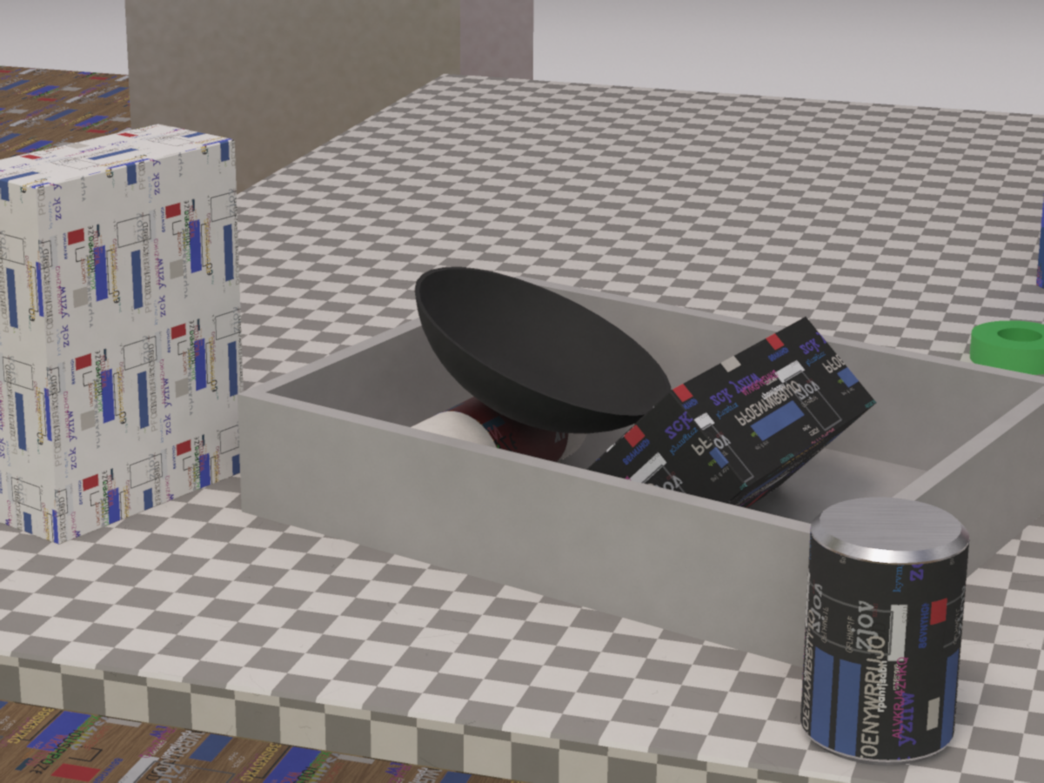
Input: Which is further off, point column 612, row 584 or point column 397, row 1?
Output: point column 397, row 1
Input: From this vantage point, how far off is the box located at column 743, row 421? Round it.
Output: 1.3m
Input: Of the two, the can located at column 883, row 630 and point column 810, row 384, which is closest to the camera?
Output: the can located at column 883, row 630
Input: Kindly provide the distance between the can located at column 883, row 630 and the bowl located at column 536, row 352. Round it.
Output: 0.4m
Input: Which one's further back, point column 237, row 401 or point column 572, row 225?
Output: point column 572, row 225
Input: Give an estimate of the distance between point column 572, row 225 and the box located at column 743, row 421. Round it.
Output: 0.8m
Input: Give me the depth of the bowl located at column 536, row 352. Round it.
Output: 1.4m
